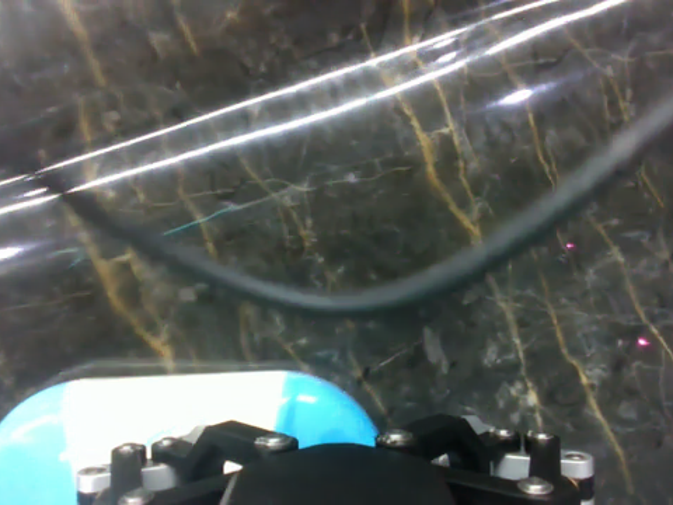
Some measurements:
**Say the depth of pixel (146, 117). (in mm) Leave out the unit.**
266

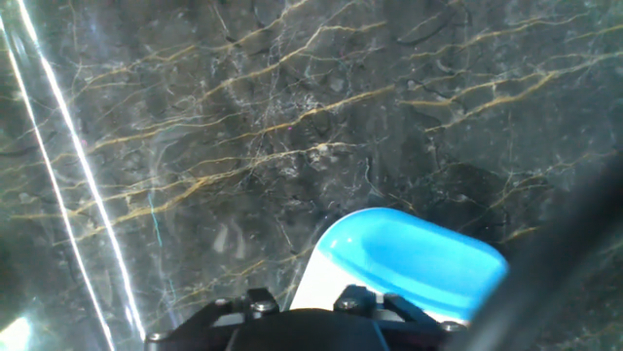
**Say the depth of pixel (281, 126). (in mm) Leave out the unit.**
286

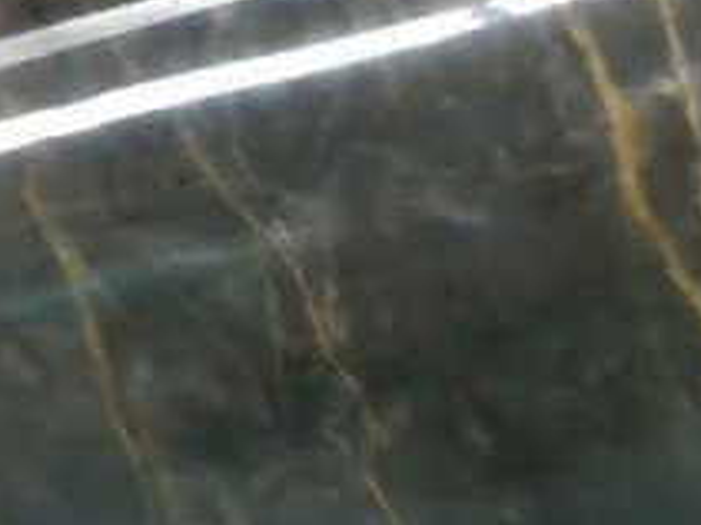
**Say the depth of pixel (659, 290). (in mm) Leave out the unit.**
260

